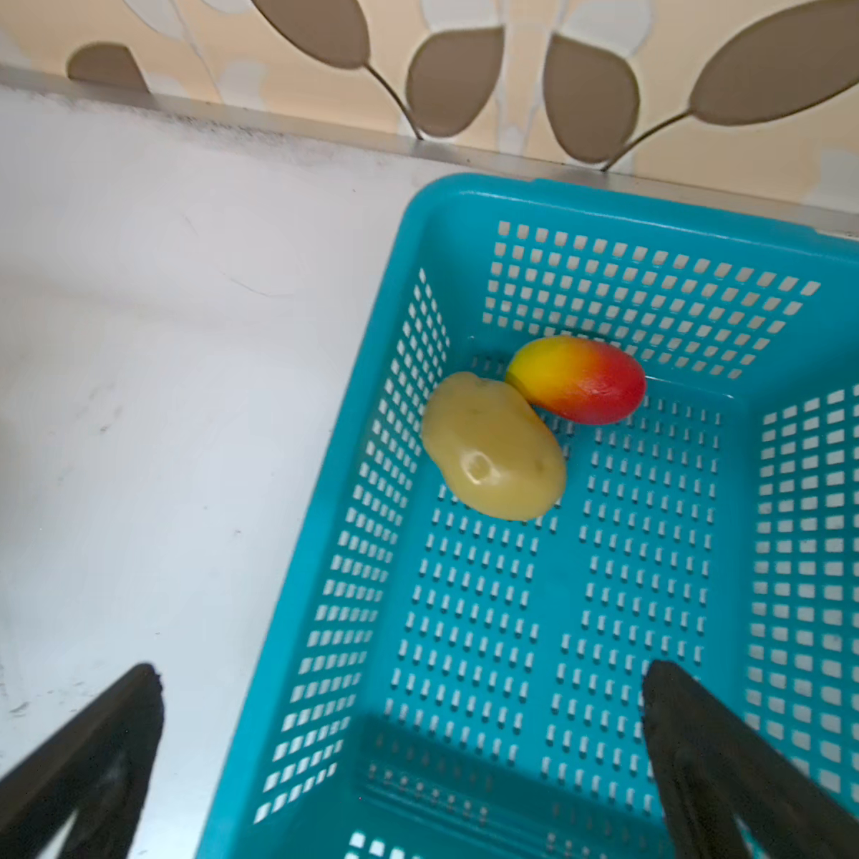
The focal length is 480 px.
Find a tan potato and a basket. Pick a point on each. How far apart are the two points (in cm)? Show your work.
Tan potato: pixel (493, 449), depth ≈ 26.8 cm
Basket: pixel (755, 541), depth ≈ 28.2 cm
Offset in the image plane ≈ 16.4 cm
Depth offset = 28.2 - 26.8 = 1.4 cm
Total distance = sqrt(offset in the image plane^2 + depth offset^2) = sqrt(16.4^2 + 1.4^2) = 16.5 cm
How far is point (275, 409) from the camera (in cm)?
34.4
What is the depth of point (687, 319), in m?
0.28
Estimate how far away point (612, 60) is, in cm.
33.0
